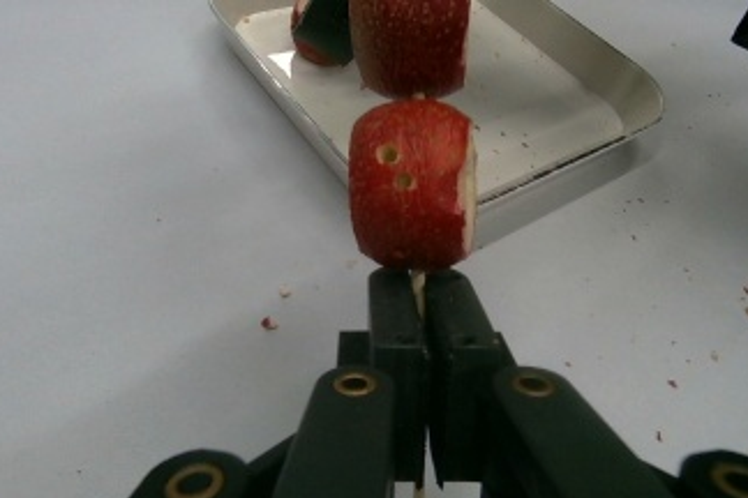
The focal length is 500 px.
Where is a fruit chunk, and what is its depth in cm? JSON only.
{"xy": [412, 144], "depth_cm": 8.0}
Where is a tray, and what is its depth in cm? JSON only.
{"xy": [557, 97], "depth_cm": 21.9}
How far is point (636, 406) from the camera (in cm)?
14.1
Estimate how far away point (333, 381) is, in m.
0.07
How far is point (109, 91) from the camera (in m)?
0.18
